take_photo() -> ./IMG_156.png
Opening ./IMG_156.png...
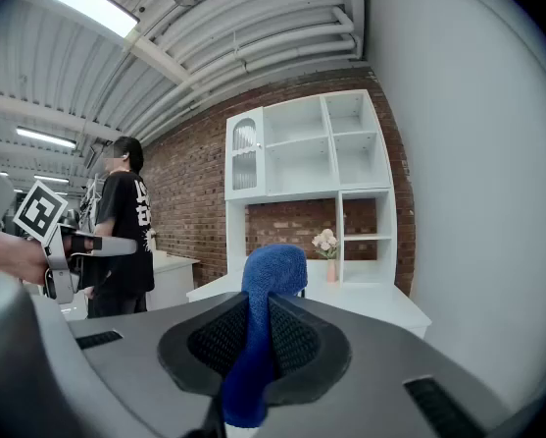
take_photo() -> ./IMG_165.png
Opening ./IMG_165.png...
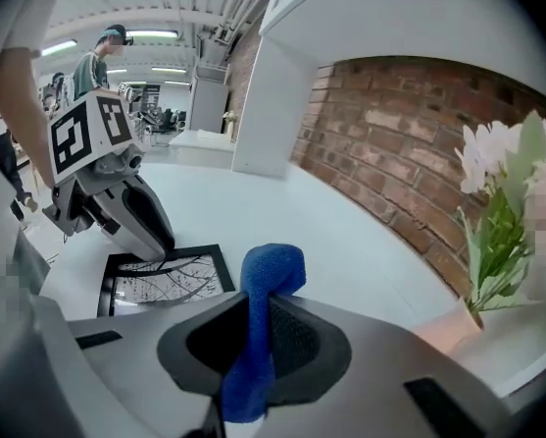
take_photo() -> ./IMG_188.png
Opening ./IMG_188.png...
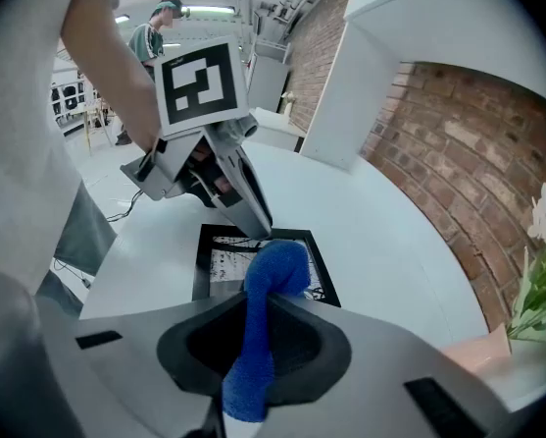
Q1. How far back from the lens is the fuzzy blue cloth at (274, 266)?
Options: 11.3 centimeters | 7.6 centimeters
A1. 11.3 centimeters

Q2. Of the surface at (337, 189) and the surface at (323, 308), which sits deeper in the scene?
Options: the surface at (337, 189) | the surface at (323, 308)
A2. the surface at (337, 189)

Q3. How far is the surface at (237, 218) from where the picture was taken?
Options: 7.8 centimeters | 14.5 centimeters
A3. 14.5 centimeters

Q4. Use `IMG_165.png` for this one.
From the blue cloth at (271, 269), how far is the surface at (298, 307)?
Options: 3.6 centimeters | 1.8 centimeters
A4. 3.6 centimeters

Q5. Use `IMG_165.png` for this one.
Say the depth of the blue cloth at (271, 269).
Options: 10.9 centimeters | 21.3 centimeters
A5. 10.9 centimeters

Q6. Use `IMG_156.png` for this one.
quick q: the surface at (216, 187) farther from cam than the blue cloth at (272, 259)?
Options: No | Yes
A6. Yes

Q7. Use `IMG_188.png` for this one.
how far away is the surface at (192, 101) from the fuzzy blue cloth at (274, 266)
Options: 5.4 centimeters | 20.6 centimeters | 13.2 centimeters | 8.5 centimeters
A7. 13.2 centimeters

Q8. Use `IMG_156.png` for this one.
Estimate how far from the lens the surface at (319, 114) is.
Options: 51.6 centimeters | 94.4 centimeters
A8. 94.4 centimeters

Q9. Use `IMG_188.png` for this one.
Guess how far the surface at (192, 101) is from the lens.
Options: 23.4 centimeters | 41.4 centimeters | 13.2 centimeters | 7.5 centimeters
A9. 7.5 centimeters

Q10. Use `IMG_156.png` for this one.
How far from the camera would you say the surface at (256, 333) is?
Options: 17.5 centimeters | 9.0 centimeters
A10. 9.0 centimeters

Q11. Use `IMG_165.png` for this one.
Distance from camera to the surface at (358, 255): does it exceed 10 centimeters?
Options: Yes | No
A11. Yes

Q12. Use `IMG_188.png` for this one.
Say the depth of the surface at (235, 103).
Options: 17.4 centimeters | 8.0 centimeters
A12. 8.0 centimeters

